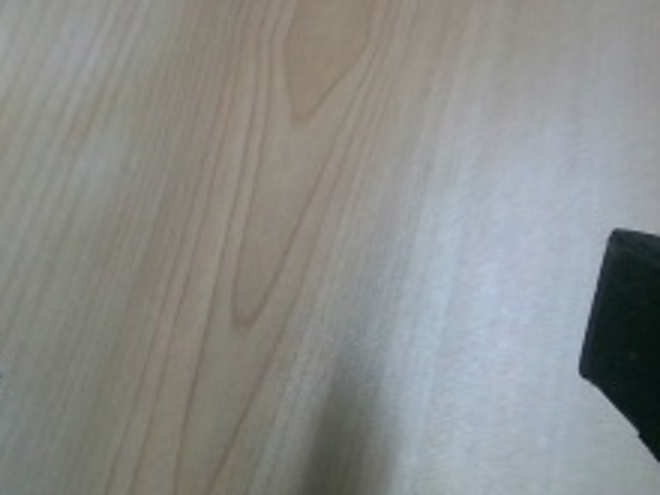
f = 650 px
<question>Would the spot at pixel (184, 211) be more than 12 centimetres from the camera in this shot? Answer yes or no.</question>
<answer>Yes.</answer>
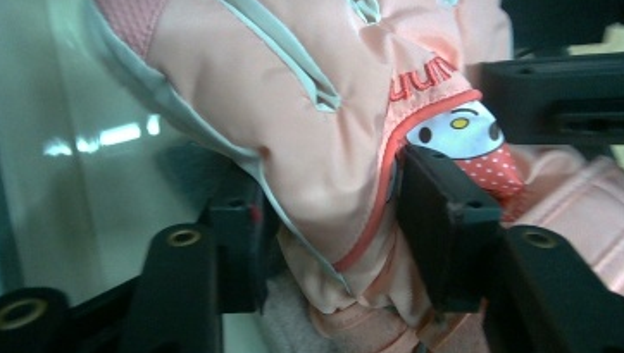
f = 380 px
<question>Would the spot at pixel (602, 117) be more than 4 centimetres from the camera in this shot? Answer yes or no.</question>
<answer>Yes.</answer>
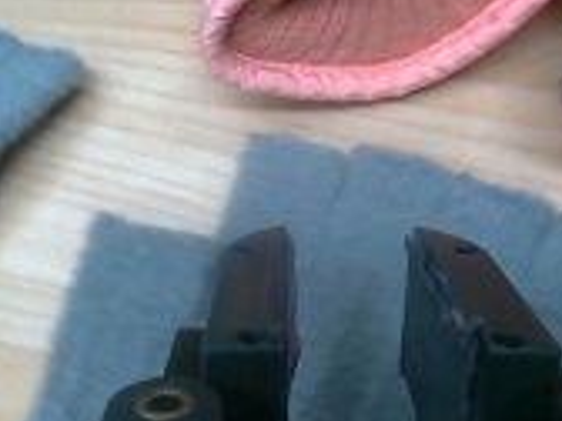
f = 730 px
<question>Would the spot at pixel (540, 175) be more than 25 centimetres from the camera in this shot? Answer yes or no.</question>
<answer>No.</answer>
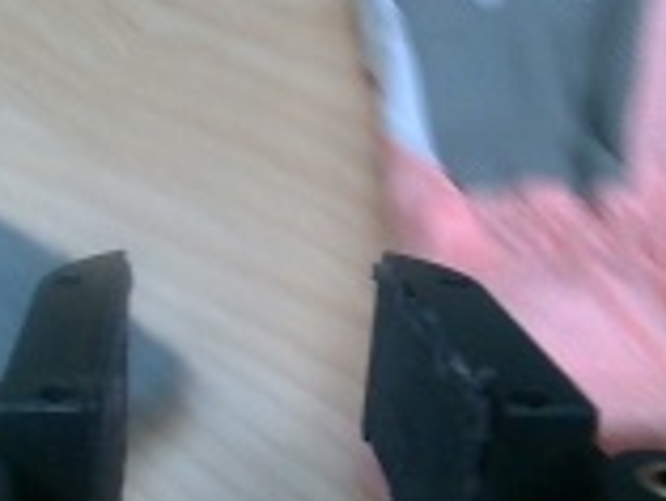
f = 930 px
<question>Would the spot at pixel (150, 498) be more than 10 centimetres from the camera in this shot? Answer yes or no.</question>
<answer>Yes.</answer>
